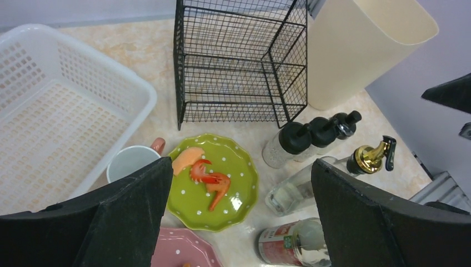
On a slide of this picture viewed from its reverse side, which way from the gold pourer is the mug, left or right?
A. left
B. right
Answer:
B. right
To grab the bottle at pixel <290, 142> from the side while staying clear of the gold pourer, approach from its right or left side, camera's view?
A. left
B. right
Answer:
A. left
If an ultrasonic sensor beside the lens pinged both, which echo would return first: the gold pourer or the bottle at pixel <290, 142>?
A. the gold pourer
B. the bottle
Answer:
A. the gold pourer
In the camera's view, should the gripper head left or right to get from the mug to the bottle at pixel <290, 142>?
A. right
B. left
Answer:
A. right
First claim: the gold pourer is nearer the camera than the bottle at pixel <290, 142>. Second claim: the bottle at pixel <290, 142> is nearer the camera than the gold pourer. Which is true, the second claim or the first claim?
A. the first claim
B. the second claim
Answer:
A. the first claim
